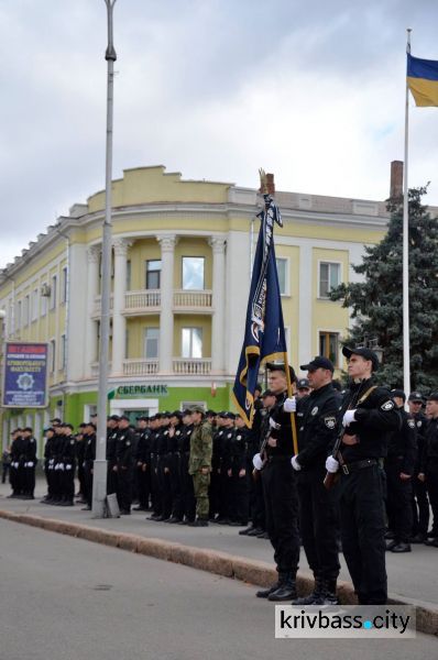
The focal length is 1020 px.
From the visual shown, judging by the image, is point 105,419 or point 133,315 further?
point 133,315

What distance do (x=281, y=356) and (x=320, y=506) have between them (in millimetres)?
2403

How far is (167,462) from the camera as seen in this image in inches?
729

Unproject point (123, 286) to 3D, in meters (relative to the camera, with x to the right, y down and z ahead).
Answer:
(-4.32, -1.97, 46.19)

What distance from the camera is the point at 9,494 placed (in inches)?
1198

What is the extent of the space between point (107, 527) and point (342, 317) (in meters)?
31.8

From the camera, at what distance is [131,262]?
46812 mm

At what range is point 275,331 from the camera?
1085 centimetres

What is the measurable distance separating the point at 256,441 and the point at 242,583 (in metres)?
5.02

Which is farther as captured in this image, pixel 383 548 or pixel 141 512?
pixel 141 512

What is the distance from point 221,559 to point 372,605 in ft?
11.4

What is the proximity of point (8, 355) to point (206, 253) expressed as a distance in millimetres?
10998

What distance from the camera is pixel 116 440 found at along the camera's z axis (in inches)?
807

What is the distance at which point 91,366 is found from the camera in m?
49.0

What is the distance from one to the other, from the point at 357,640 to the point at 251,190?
3877 cm

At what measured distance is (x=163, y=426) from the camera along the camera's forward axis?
19500mm

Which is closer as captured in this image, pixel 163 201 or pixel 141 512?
pixel 141 512

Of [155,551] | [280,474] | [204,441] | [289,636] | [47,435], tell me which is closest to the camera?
[289,636]

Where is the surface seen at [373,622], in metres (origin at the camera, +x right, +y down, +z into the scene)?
(1.21, 2.29, 7.98)

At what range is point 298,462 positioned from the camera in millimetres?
8727

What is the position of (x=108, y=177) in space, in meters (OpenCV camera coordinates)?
(-2.20, -3.04, 20.30)

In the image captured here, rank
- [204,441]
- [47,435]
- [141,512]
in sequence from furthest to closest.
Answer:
[47,435], [141,512], [204,441]

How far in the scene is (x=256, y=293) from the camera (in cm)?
1110
